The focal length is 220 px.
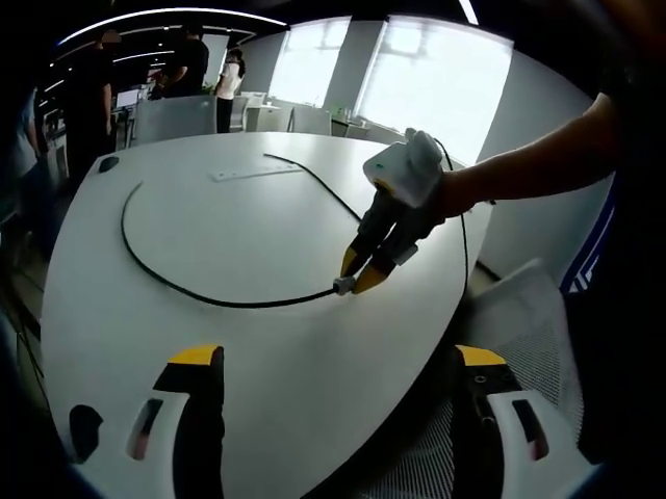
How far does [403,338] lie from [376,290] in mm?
89

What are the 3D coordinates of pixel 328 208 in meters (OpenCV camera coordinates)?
(-0.020, -0.100, 0.503)

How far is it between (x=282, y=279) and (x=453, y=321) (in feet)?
1.065

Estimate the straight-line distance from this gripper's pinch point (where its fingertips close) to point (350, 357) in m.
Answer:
0.135

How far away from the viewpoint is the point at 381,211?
26.9cm

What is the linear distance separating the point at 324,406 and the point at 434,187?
0.256 meters

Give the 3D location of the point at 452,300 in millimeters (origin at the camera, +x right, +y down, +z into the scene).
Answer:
(215, 92, 363)

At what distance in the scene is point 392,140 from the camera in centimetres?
242.8

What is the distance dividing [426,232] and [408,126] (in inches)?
104.43

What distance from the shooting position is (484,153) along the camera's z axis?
1753 mm

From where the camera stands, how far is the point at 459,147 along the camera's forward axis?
76.97 inches

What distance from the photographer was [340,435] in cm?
15.7

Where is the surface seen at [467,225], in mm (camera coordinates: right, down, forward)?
(513, -105, 750)

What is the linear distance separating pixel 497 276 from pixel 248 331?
8.627 feet

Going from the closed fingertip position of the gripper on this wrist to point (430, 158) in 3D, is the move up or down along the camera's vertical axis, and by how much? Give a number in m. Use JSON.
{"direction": "up", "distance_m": 0.145}

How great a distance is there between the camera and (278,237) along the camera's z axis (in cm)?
36.9

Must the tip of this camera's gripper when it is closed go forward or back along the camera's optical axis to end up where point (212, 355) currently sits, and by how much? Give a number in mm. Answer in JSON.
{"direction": "back", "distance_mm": 30}

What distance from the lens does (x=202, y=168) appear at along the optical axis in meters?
0.513

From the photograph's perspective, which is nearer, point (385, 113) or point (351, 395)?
point (351, 395)

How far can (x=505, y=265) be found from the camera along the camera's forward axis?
1.911 m

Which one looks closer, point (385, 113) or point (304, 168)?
point (304, 168)

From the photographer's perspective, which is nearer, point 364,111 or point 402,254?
point 402,254

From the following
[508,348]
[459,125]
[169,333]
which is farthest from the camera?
[459,125]

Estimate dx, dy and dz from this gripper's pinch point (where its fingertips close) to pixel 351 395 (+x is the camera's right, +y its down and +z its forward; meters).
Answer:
(0.012, 0.093, 0.080)

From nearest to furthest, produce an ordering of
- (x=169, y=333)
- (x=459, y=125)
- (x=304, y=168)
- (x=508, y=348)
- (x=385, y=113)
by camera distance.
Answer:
(x=169, y=333)
(x=508, y=348)
(x=304, y=168)
(x=459, y=125)
(x=385, y=113)

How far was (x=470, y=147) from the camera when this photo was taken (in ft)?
6.118

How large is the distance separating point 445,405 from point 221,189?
58.3 cm
